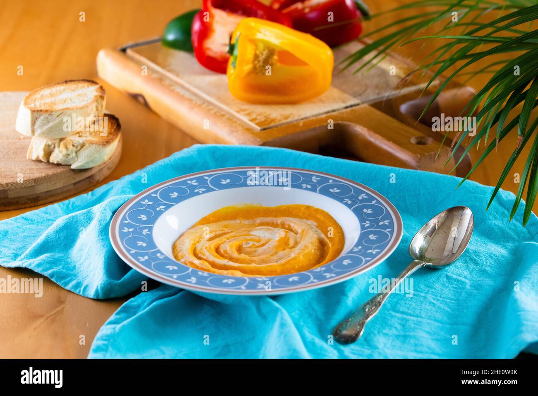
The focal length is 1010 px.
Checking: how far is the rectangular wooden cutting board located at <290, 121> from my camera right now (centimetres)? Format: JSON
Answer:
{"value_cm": 97.6}
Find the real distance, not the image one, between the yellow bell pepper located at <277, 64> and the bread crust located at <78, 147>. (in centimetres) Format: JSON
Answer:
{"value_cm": 23.1}
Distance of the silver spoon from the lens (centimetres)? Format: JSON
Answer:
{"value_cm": 76.8}
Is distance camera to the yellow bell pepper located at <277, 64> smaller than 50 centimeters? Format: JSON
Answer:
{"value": false}
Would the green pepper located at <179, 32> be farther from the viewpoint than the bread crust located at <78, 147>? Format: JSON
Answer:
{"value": true}
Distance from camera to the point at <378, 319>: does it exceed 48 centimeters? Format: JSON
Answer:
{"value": true}
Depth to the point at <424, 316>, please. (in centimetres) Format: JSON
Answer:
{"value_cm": 72.1}
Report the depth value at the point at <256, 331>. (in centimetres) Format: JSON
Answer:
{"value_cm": 71.3}
